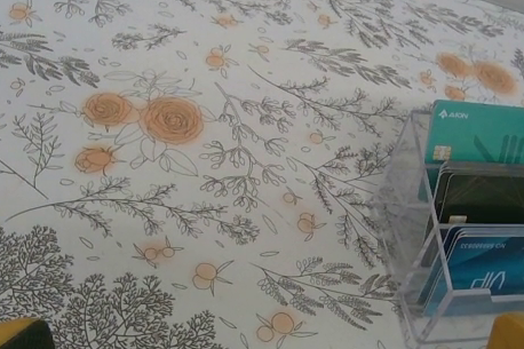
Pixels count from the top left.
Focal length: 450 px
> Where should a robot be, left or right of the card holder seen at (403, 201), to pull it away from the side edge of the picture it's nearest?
Left.
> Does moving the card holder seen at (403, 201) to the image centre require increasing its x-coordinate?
No.
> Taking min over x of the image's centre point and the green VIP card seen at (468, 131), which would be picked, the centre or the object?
The centre.
